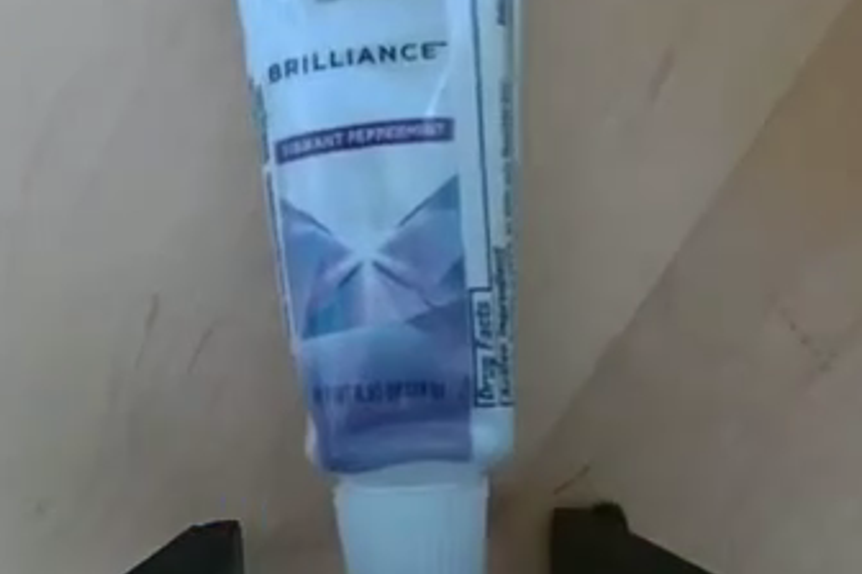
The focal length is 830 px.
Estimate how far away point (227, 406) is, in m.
0.10
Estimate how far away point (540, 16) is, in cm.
9.2
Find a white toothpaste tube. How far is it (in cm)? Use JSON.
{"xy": [378, 231], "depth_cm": 7.7}
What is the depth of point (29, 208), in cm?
9.6
